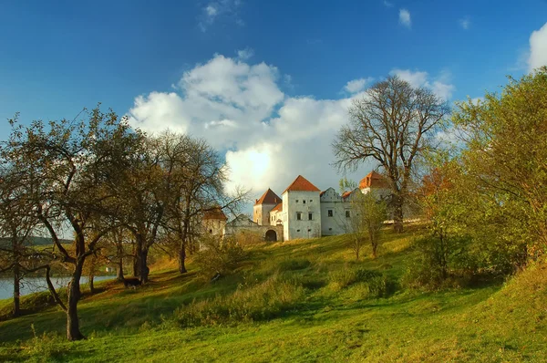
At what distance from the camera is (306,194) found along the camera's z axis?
187 ft

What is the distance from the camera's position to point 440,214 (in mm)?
12484

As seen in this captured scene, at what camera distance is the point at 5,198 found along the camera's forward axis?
11914mm

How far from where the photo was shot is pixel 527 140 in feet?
31.6

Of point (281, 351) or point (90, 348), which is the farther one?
point (90, 348)

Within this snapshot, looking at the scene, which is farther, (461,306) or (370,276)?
(370,276)

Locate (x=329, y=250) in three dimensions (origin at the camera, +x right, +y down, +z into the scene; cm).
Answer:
(451, 554, 3241)

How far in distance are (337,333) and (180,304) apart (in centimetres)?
1156

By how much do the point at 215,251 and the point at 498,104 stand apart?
19877 mm

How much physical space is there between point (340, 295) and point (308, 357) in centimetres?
809

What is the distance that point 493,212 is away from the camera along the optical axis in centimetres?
1030

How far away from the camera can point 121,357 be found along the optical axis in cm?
977

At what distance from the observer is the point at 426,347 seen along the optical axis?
7309 millimetres

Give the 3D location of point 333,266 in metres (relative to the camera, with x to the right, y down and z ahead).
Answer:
(3.21, 4.59, 21.69)

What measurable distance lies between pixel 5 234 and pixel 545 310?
578 inches

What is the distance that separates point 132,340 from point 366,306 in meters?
7.49

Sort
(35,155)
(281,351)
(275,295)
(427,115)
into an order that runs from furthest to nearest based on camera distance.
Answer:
(427,115), (275,295), (35,155), (281,351)

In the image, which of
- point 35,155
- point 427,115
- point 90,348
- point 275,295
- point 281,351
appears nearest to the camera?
point 281,351

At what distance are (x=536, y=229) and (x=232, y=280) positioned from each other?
17788 millimetres

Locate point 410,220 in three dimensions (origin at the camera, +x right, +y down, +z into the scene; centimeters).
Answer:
(1262, 356, 3706)

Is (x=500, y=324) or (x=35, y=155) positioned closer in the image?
(x=500, y=324)

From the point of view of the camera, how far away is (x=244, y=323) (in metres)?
12.8

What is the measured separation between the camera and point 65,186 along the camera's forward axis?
1304 centimetres
